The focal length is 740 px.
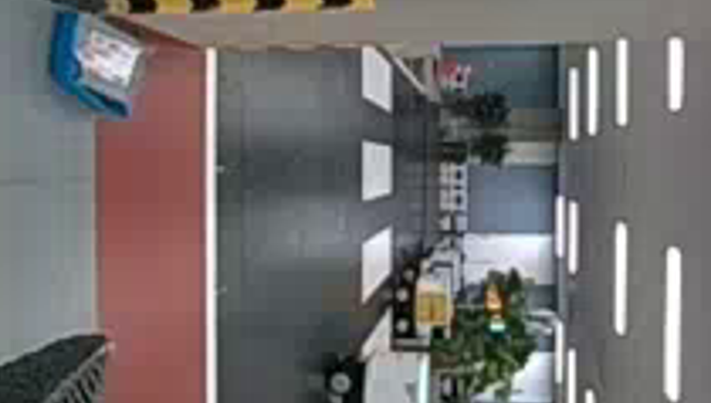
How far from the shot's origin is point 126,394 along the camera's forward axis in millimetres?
2336

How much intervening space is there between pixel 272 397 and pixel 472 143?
10.122 meters

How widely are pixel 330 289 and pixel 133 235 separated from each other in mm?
3120

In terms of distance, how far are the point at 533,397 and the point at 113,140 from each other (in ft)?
39.509

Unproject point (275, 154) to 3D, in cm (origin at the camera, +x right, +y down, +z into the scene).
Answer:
(-42.3, -25.7, 395.4)

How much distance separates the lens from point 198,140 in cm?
287.8

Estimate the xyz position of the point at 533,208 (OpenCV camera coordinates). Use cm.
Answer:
(328.2, 12.0, 1342.2)

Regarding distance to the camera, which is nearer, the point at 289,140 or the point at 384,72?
the point at 289,140

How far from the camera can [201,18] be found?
7.365 feet

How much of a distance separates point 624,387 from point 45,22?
7.586m

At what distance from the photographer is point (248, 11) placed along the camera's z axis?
6.816 feet

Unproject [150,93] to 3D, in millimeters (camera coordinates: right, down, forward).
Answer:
(-681, -363, 2467)

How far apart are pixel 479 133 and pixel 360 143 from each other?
23.869 ft

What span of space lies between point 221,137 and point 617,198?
6.534m

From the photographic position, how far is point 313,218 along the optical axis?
16.009ft

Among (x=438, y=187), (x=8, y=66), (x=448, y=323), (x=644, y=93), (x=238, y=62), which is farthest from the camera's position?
(x=438, y=187)

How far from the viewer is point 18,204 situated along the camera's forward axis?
177.4 cm

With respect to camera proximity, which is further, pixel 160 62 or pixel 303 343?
pixel 303 343

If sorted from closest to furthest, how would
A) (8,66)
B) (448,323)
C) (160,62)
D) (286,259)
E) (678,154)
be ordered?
(8,66), (160,62), (286,259), (678,154), (448,323)

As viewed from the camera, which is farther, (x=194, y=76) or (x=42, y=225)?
(x=194, y=76)

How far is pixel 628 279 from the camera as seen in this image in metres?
7.872

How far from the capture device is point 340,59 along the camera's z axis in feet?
18.569

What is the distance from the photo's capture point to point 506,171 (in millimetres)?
13527
